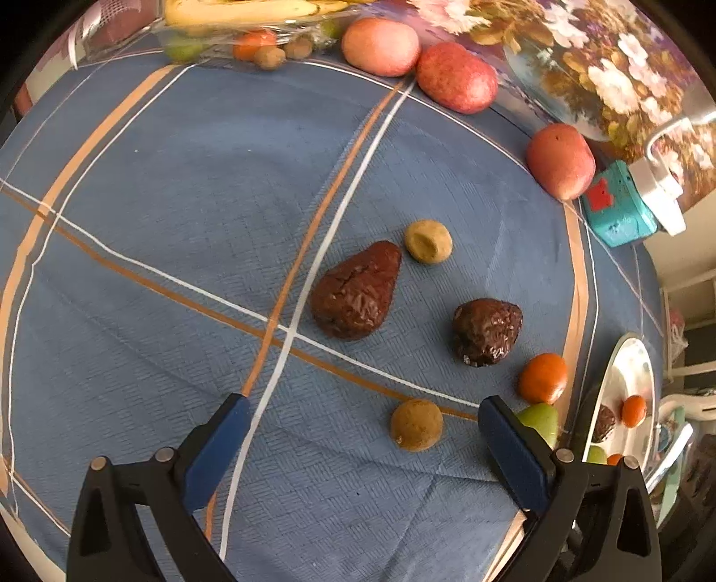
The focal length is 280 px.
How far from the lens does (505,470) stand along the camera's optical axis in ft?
0.248

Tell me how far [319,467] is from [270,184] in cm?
14.6

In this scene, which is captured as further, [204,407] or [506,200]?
[506,200]

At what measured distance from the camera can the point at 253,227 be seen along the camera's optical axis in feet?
0.412

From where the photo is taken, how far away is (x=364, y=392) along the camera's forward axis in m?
0.126

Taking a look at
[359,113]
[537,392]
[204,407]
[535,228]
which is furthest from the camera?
[535,228]

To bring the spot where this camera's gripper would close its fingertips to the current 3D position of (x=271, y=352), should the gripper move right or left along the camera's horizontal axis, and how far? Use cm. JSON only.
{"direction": "left", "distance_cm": 4.0}

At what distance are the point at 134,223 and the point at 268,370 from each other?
0.113 m

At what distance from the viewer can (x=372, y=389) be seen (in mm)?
127

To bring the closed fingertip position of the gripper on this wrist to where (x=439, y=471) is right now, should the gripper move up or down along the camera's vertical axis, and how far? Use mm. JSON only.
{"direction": "down", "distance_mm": 51}

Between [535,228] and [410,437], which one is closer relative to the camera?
[410,437]

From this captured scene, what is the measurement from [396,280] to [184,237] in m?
0.109

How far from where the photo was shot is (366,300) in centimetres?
10.9

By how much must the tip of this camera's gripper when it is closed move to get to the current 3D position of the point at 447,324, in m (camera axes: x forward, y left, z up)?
(0.014, -0.047, 0.029)

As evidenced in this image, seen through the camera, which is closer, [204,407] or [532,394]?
[204,407]

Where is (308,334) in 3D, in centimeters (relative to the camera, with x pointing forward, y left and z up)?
(12.3, 2.4, -0.9)

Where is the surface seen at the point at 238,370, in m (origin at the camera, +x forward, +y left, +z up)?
(0.113, 0.055, -0.025)

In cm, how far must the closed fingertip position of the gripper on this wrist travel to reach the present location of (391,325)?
3.3

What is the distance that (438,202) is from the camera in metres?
0.156

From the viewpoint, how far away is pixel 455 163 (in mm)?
167

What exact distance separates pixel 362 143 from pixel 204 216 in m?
0.105

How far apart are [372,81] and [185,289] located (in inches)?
8.41

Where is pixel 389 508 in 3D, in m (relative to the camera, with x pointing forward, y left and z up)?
(0.118, -0.014, -0.102)

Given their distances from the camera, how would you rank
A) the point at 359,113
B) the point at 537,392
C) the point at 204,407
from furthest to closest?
the point at 359,113, the point at 537,392, the point at 204,407

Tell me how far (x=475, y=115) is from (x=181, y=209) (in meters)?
0.261

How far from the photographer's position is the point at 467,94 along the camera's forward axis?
0.163 m

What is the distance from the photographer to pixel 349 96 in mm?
158
